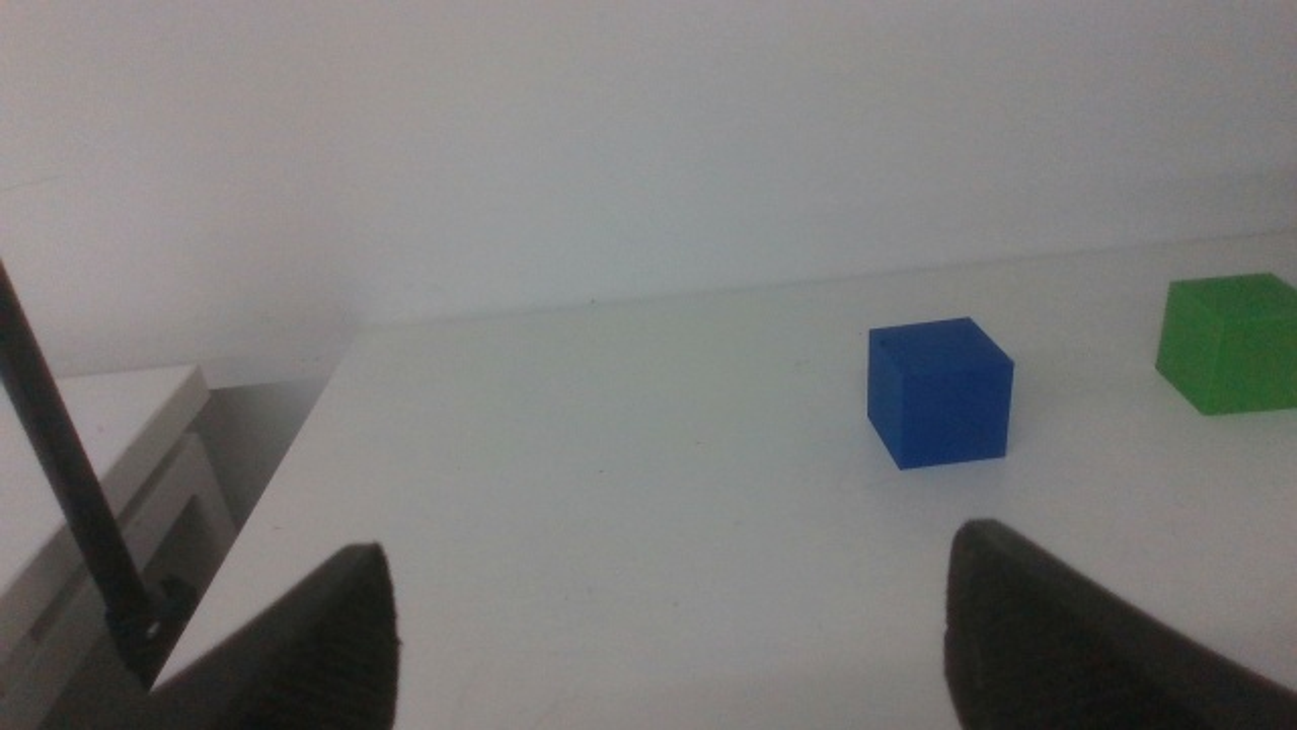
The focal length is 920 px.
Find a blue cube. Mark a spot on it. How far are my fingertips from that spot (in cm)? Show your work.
Where the fingertips would meet: pixel (678, 604), depth ≈ 11.9 cm
Blue cube: pixel (939, 394), depth ≈ 42.0 cm
Forward = object depth − fingertip depth = 42.0 − 11.9 = 30.1 cm
Right of the fingertips ≈ 12.9 cm
Down from the fingertips ≈ -1.8 cm
Total distance = √(forward² + right² + down²) = √(30.1² + 12.9² + (-1.8)²) = 32.8 cm
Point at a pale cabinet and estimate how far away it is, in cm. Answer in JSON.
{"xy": [146, 430], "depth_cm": 55.6}
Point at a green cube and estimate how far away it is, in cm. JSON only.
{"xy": [1229, 343], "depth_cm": 43.8}
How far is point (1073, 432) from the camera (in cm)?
45.1
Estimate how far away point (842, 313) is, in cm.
60.1
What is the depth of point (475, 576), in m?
0.40
